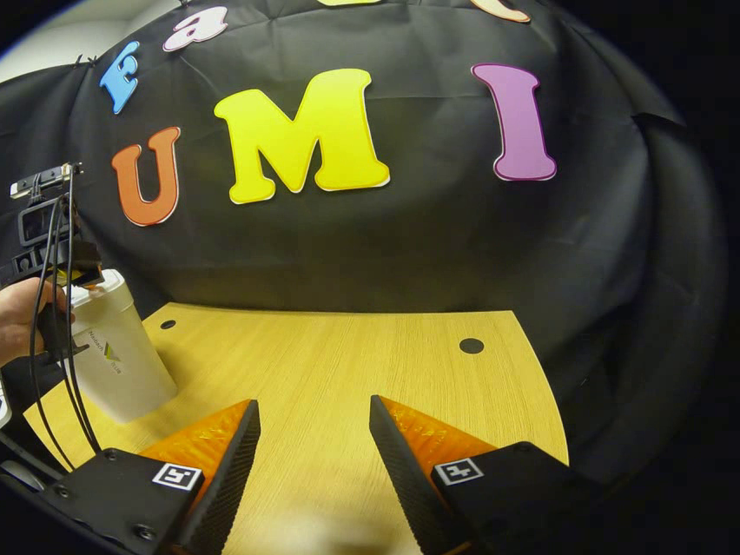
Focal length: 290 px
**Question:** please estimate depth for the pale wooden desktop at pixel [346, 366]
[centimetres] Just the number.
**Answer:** 51.8

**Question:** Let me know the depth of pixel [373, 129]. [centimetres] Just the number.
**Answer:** 44.8

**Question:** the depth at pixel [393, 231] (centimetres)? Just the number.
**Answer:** 55.0

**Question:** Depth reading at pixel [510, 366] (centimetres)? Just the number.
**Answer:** 47.6

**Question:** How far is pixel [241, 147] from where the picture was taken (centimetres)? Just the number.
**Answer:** 48.3

